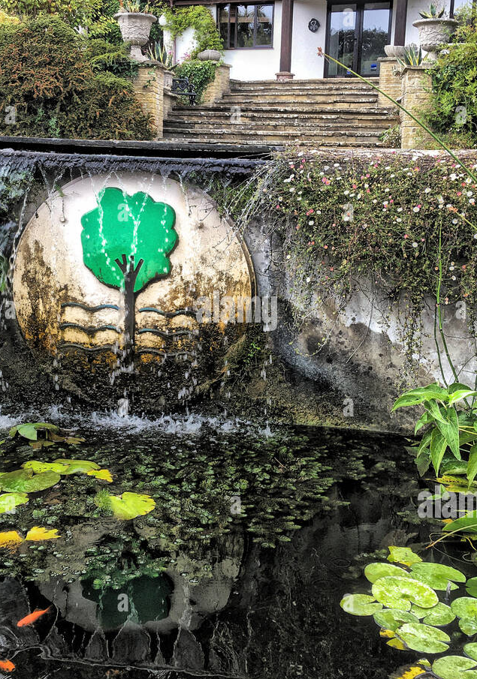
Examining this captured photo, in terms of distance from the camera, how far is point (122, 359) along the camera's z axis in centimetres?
546

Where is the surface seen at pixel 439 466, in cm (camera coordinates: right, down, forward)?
(113, 71, 400)

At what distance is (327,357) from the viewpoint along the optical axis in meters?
5.46

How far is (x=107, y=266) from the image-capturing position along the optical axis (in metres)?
5.41

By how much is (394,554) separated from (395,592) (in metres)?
0.38

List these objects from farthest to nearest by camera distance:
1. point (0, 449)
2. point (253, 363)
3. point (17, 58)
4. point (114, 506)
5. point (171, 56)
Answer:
point (171, 56), point (17, 58), point (253, 363), point (0, 449), point (114, 506)

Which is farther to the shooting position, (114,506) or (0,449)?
(0,449)

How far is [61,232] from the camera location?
5.43 metres

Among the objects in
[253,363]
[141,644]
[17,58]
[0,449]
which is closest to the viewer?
[141,644]

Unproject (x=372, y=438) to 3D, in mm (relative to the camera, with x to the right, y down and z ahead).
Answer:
(974, 724, 5195)

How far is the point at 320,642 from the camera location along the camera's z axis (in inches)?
111

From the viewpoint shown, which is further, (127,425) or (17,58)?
(17,58)

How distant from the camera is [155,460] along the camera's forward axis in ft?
15.3

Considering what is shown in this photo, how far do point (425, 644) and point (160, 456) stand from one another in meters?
2.34

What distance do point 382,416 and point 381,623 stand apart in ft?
8.32

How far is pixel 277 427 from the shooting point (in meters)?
5.47

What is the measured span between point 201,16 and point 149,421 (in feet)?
52.8

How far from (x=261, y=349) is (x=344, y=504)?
1.76m

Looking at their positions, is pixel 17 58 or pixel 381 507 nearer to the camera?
pixel 381 507

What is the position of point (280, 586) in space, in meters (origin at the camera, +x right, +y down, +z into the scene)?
(0.19, 1.13, 3.26)

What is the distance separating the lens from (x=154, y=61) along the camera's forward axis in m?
12.3

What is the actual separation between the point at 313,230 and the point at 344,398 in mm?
1294

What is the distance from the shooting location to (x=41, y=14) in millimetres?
10522
